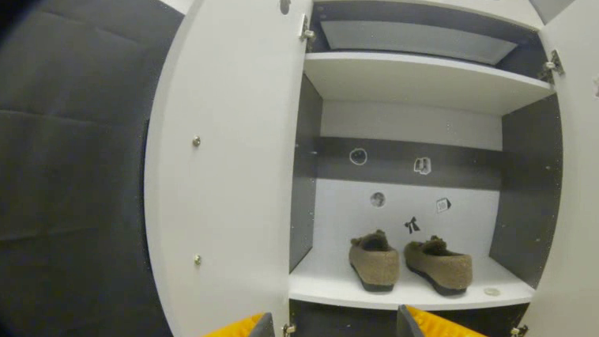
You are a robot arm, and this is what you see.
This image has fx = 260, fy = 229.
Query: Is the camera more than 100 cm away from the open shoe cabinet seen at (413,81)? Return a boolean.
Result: false
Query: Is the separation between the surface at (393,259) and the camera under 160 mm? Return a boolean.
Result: false
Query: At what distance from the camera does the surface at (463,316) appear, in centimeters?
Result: 39.6 cm
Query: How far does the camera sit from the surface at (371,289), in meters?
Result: 0.388 m
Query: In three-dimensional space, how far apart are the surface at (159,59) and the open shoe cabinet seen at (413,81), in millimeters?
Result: 1020 mm
